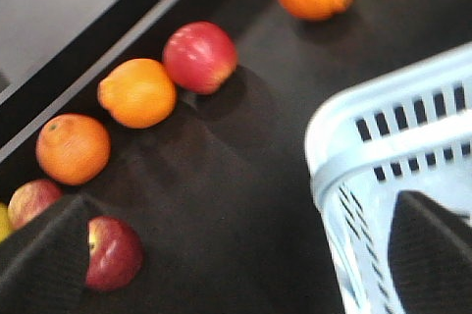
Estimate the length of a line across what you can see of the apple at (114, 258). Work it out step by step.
True size ≈ 7.2 cm
Opposite edges: (113, 289), (117, 219)
Apparent size = sqrt((117 - 113)^2 + (289 - 219)^2) = 70 px
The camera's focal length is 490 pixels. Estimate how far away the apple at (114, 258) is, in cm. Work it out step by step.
Depth = focal length * true size / apparent size = 490 * 7.2 / 70 = 50.4 cm
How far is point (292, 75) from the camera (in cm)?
61.9
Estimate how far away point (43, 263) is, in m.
0.094
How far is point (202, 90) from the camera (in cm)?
62.6
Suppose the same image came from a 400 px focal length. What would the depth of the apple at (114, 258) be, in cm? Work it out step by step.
Depth = focal length * true size / apparent size = 400 * 7.2 / 70 = 41.1 cm
